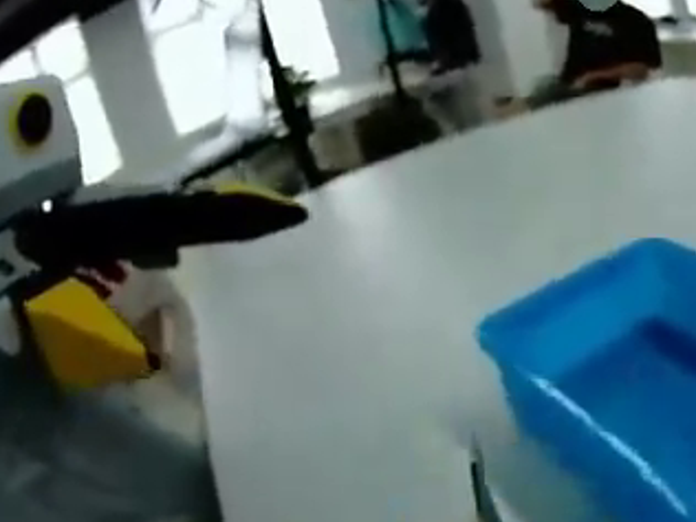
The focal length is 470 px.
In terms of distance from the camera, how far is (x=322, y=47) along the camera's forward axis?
3830 mm

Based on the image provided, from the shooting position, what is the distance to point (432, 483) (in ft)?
0.652

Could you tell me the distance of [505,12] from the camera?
3443 mm

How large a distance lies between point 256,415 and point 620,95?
905 mm

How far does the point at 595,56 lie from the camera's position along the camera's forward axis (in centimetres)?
172.2

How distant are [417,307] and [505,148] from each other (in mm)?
399

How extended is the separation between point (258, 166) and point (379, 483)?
2011mm

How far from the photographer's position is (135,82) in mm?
3568

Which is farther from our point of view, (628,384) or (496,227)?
(496,227)

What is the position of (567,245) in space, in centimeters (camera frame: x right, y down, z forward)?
(17.4, -1.4, 34.6)

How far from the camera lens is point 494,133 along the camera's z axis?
2.437 feet

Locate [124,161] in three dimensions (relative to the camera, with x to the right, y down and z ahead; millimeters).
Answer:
(-2026, -878, 3741)

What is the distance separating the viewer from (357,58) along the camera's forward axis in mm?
3931

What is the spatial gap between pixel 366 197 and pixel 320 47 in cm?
368.0

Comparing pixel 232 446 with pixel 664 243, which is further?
pixel 232 446

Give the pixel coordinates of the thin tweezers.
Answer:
(485,503)

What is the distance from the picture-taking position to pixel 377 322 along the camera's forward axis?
0.340 m

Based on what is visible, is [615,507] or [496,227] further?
[496,227]
